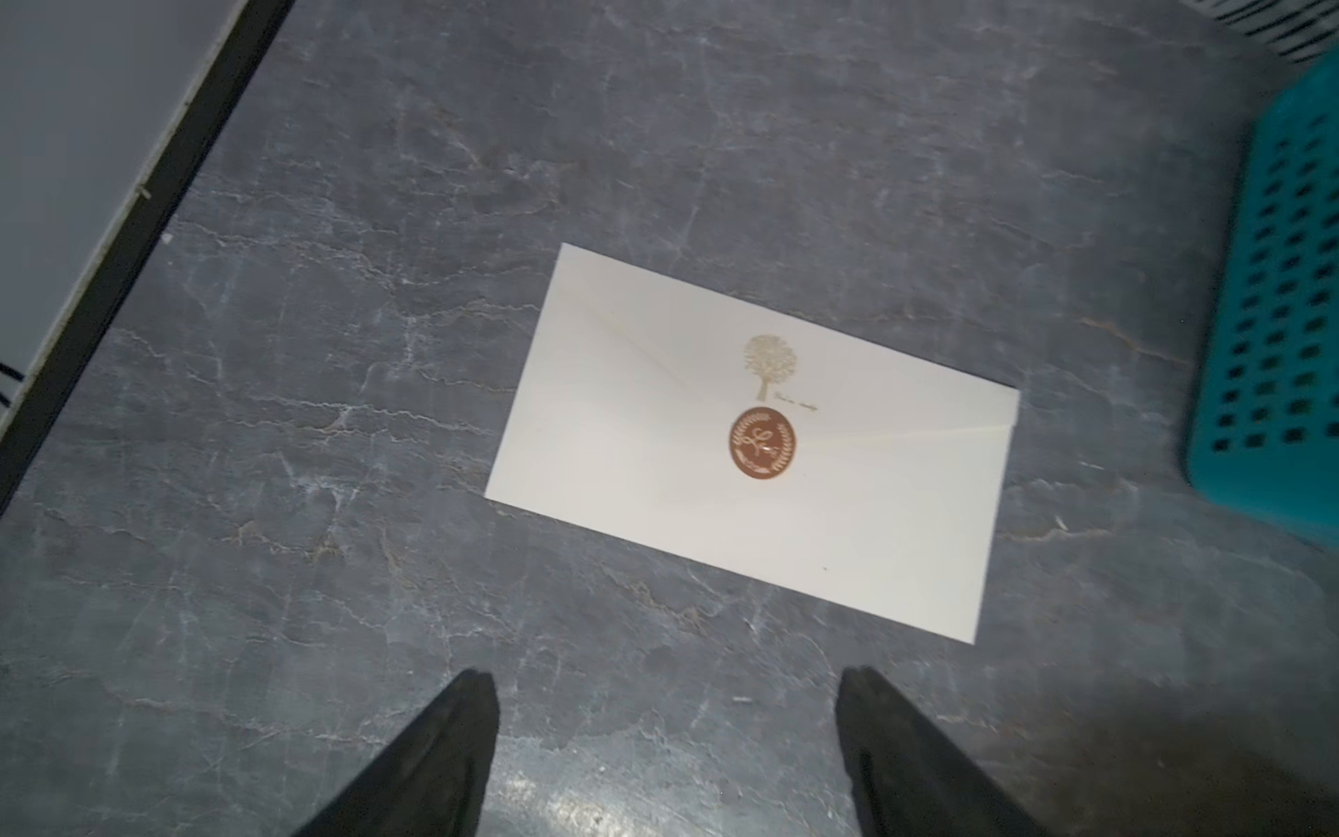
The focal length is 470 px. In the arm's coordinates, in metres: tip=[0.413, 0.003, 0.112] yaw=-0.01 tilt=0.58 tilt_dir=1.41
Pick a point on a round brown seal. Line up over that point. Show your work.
Round brown seal: at (760, 434)
Where the gripper would land: (640, 577)
Error right in the picture ≈ 0.053 m
Error up in the picture ≈ 0.058 m
Picture right, in the arm's axes = (cos(yaw), sin(yaw)) = (cos(-0.01), sin(-0.01)) = (1.000, -0.010)
Picture up, in the arm's axes = (-sin(yaw), cos(yaw)) = (0.010, 1.000)
Move = error right × picture right + error up × picture up = 0.053 × (1.000, -0.010) + 0.058 × (0.010, 1.000) = (0.054, 0.057) m
Target = tip + move = (0.413, 0.003) + (0.054, 0.057) = (0.467, 0.060) m
Length of the move = √(0.054² + 0.057²) = 0.079 m
Lined up before moving (within 0.02 m)? 0.079 ≥ 0.02, so no
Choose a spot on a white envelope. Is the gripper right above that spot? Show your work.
White envelope: at (867, 530)
Where the gripper would land: (640, 577)
Error right in the picture ≈ 0.100 m
Error up in the picture ≈ 0.017 m
Picture right, in the arm's axes = (cos(yaw), sin(yaw)) = (cos(-0.01), sin(-0.01)) = (1.000, -0.010)
Picture up, in the arm's axes = (-sin(yaw), cos(yaw)) = (0.010, 1.000)
Move = error right × picture right + error up × picture up = 0.100 × (1.000, -0.010) + 0.017 × (0.010, 1.000) = (0.100, 0.016) m
Target = tip + move = (0.413, 0.003) + (0.100, 0.016) = (0.513, 0.019) m
Length of the move = √(0.100² + 0.016²) = 0.101 m
Lined up (within 0.02 m)? 0.101 ≥ 0.02, so no
